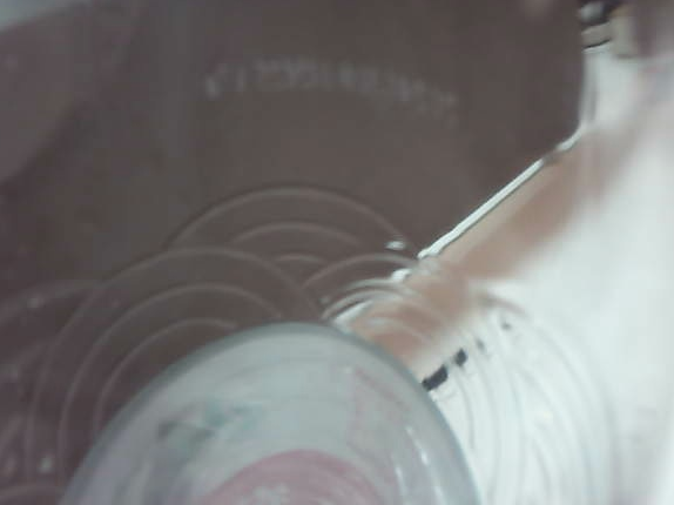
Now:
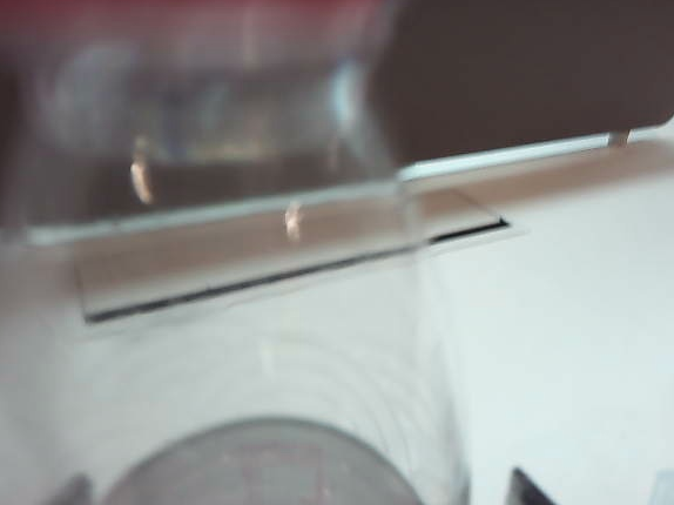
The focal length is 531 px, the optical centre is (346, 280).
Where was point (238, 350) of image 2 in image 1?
out of view
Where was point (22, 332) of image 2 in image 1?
out of view
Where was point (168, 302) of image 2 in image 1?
out of view
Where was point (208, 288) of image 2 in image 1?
out of view
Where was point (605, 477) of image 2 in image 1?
out of view
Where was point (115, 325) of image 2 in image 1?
out of view
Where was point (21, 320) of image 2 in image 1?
out of view
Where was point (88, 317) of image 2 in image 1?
out of view
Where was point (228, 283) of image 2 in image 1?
out of view
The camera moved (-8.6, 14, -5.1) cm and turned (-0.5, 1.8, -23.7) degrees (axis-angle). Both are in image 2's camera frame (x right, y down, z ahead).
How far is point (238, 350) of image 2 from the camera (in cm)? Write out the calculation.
In image 1: out of view, so can't triangulate
Estimated depth ~ 34.6 cm
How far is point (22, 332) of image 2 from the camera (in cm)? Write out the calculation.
In image 1: out of view, so can't triangulate
Estimated depth ~ 35.6 cm
